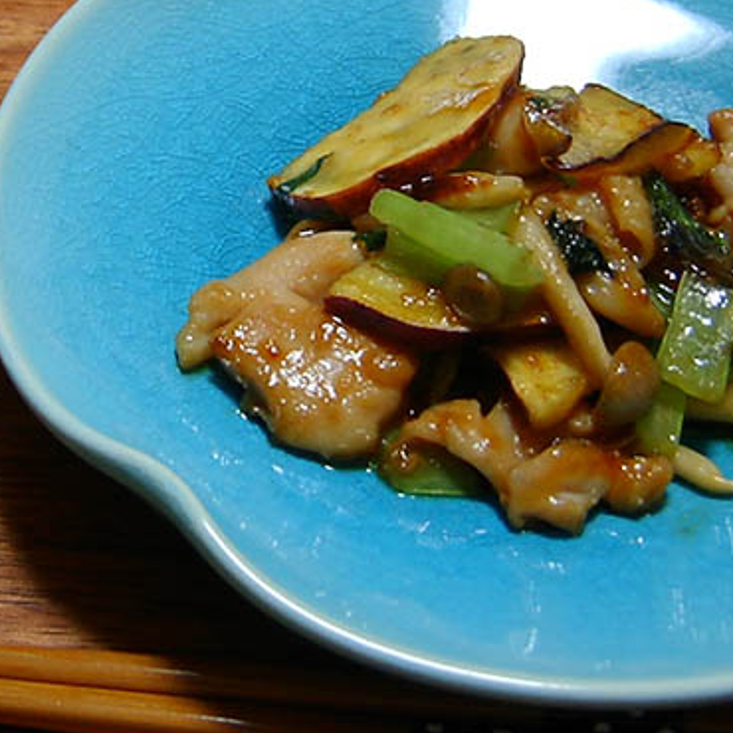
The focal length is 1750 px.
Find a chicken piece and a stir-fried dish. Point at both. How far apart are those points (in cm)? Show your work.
Chicken piece: pixel (541, 464), depth ≈ 26.9 cm
Stir-fried dish: pixel (539, 292), depth ≈ 28.5 cm
Difference in the image plane ≈ 2.6 cm
Depth difference = 28.5 - 26.9 = 1.6 cm
Straight-line distance = sqrt(difference in the image plane^2 + depth difference^2) = sqrt(2.6^2 + 1.6^2) = 3.1 cm
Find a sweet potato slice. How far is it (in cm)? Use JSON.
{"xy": [407, 129], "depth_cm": 30.5}
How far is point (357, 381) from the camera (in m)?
0.280
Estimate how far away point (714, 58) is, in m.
0.340
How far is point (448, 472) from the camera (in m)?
0.278
